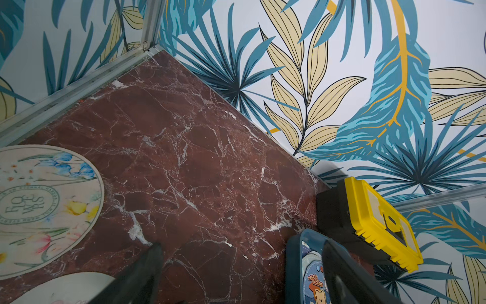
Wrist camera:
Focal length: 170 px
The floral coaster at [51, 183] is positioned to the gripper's left.
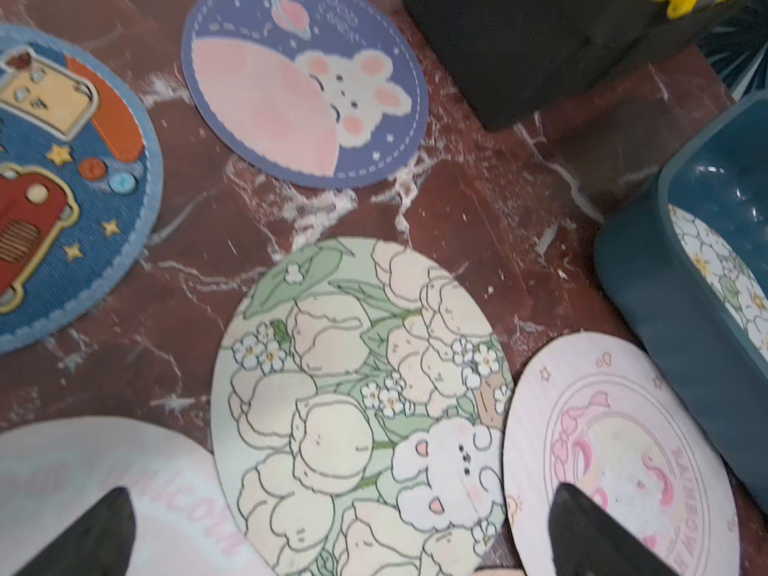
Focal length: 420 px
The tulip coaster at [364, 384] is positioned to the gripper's right.
